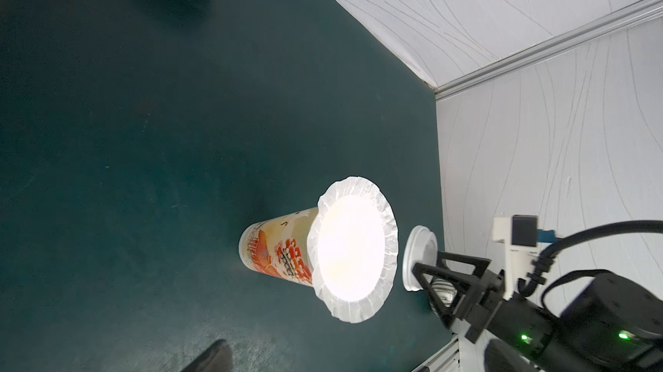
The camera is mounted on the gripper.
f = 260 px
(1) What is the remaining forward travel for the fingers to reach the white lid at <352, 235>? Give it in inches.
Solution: 4.9 inches
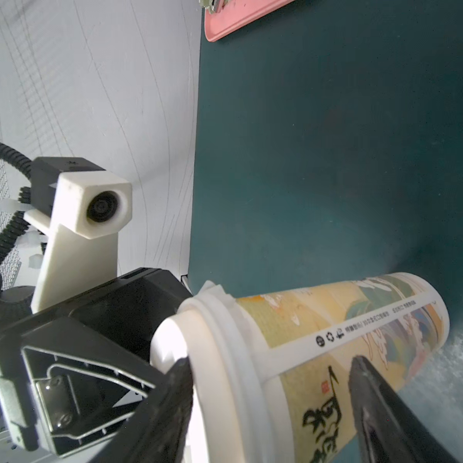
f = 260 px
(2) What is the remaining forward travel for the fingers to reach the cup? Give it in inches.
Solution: 0.3 inches
